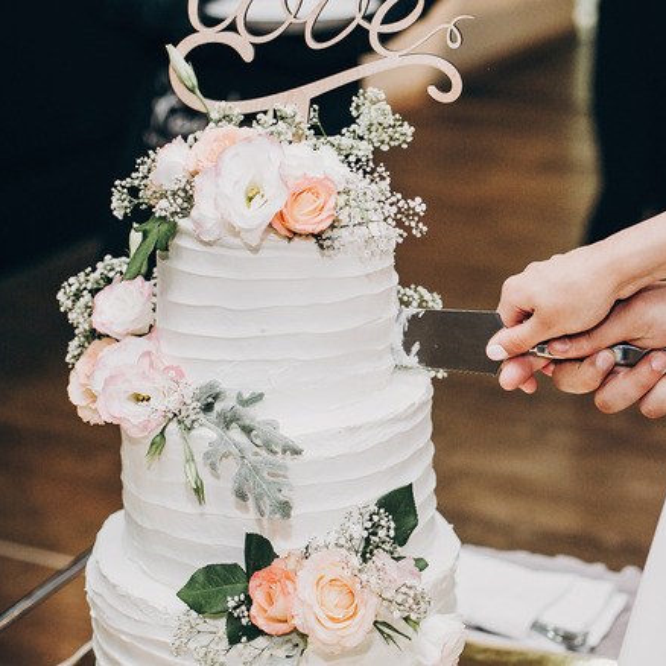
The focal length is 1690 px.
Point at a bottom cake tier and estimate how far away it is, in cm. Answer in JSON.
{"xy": [160, 612], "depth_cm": 108.7}
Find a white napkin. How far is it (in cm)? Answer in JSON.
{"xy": [534, 599], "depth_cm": 140.9}
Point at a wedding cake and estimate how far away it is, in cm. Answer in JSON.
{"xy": [263, 405], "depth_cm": 107.7}
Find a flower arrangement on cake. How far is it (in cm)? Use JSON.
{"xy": [218, 207], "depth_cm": 103.9}
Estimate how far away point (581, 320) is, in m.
1.124
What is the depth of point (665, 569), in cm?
91.3
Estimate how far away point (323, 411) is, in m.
1.089
